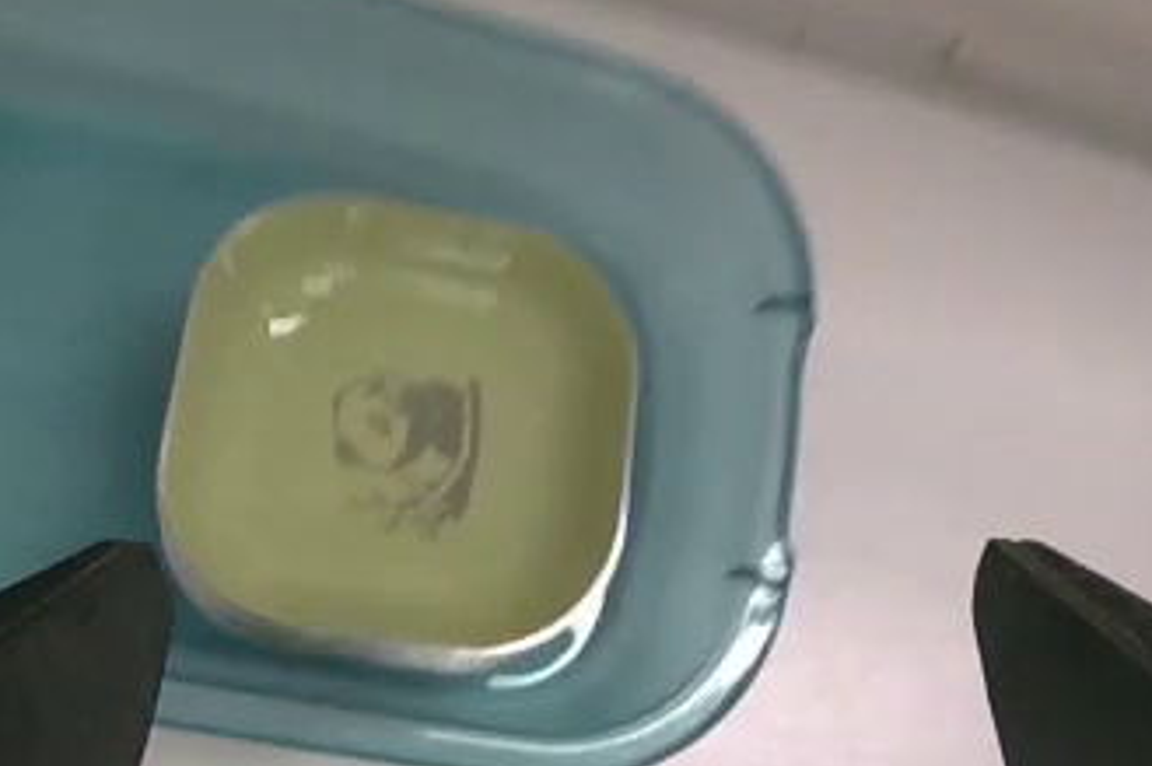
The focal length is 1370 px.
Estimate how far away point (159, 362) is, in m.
0.495
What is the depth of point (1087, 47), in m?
0.635
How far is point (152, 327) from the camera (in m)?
0.498
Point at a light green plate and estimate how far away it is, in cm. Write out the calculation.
Position in the image: (393, 463)
Edge pixels: (172, 392), (627, 475)
Apparent size = √((627 - 172)² + (475 - 392)²) = 463 px
Actual size ≈ 14.9 cm
Depth = focal length × actual size / apparent size = 1370 × 14.9 / 463 = 44.1 cm
